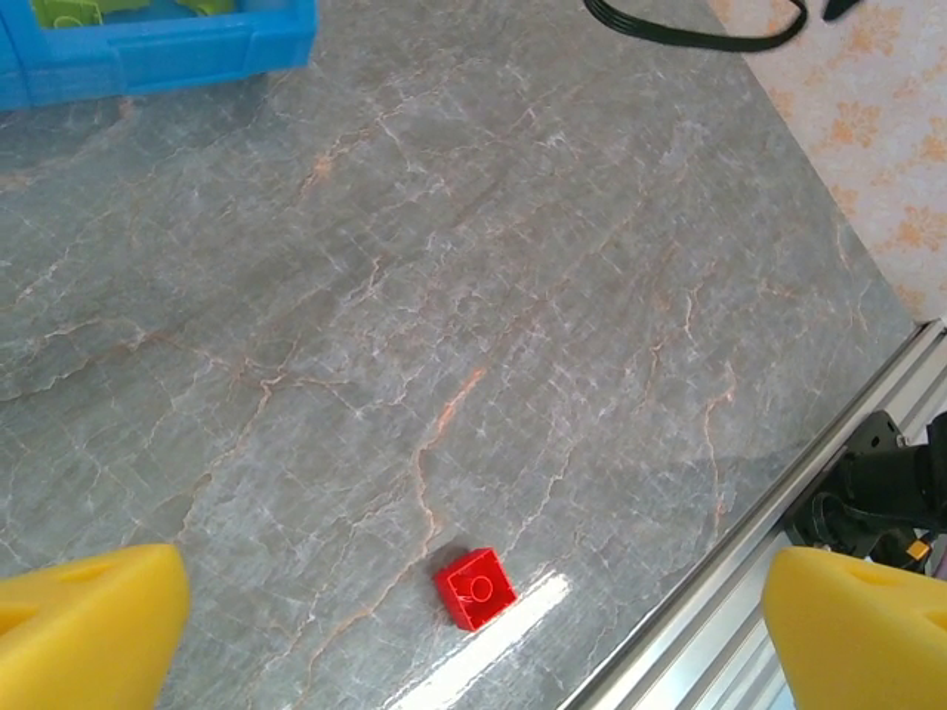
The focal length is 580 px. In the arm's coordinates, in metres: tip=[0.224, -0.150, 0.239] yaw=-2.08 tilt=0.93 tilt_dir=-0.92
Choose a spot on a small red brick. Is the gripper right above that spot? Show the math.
Small red brick: at (477, 587)
Where the gripper would land: (260, 582)
Offset right in the image ≈ 0.112 m
Offset up in the image ≈ -0.002 m
Image right, in the arm's axes = (cos(yaw), sin(yaw)) = (cos(-2.08), sin(-2.08)) = (-0.487, -0.873)
Image up, in the arm's axes = (-sin(yaw), cos(yaw)) = (0.873, -0.487)
Move = offset right * image right + offset up * image up = 0.112 * (-0.487, -0.873) + (-0.002) * (0.873, -0.487) = (-0.056, -0.097) m
Goal = tip + move = (0.224, -0.150) + (-0.056, -0.097) = (0.168, -0.247) m
Length of the move = sqrt((-0.056)^2 + (-0.097)^2) = 0.112 m
Lined up (within 0.02 m)? 0.112 >= 0.02, so no
